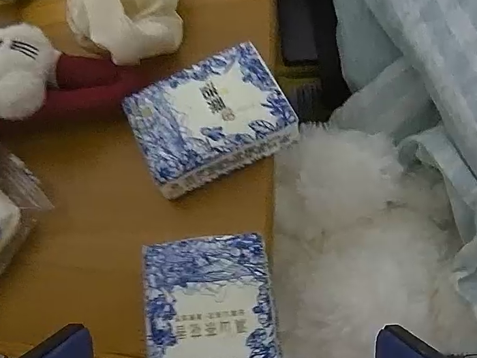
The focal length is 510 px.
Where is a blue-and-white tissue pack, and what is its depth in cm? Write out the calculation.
Location: (210, 316)
Edge pixels: (146, 327), (274, 316)
Size in pixels = √((274 − 146)² + (327 − 316)²) = 128 px
Actual size ≈ 4.8 cm
Depth = focal length × actual size / size in pixels = 510 × 4.8 / 128 = 19.1 cm
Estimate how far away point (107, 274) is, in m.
0.197
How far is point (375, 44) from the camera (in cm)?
25.8
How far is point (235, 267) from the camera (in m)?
0.187
